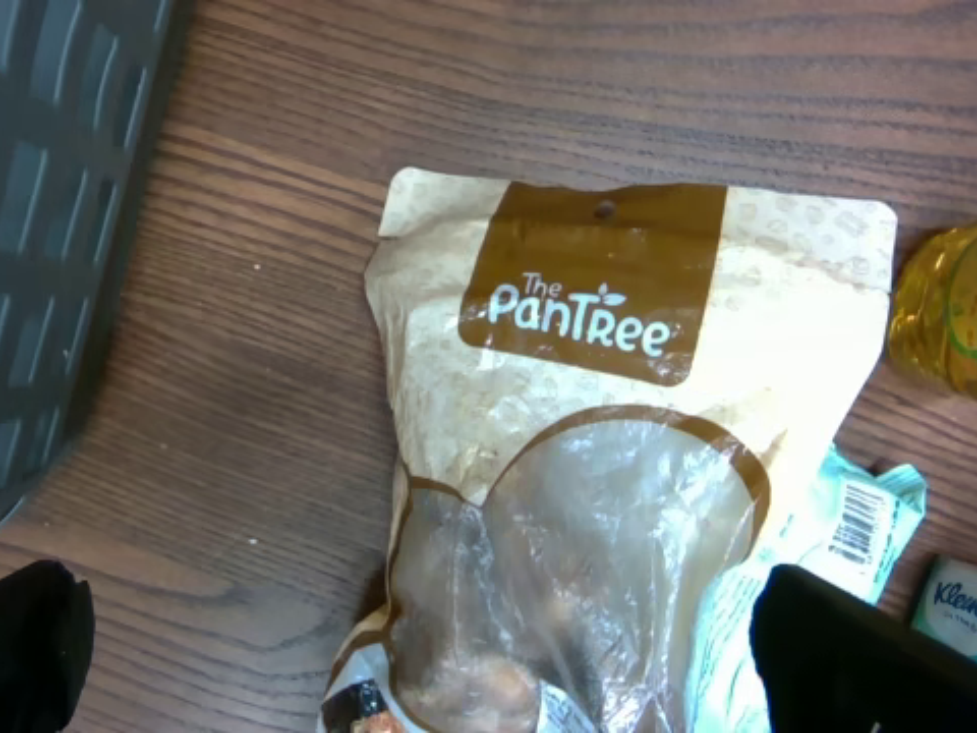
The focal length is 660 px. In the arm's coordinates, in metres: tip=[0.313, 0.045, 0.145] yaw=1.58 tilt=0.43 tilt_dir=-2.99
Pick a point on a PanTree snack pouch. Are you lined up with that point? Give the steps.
PanTree snack pouch: pixel (629, 328)
Spot straight below the gripper: (419, 465)
Error right in the image ≈ 0.061 m
Error up in the image ≈ 0.042 m
Image right, in the arm's axes = (cos(yaw), sin(yaw)) = (cos(1.58), sin(1.58)) = (-0.009, 1.000)
Image up, in the arm's axes = (-sin(yaw), cos(yaw)) = (-1.000, -0.009)
Move = error right × image right + error up × image up = 0.061 × (-0.009, 1.000) + 0.042 × (-1.000, -0.009) = (-0.043, 0.061) m
Target = tip + move = (0.313, 0.045) + (-0.043, 0.061) = (0.270, 0.106) m
Length of the move = √((-0.043)² + 0.061²) = 0.075 m
Lined up (within 0.02 m)? 0.075 ≥ 0.02, so no
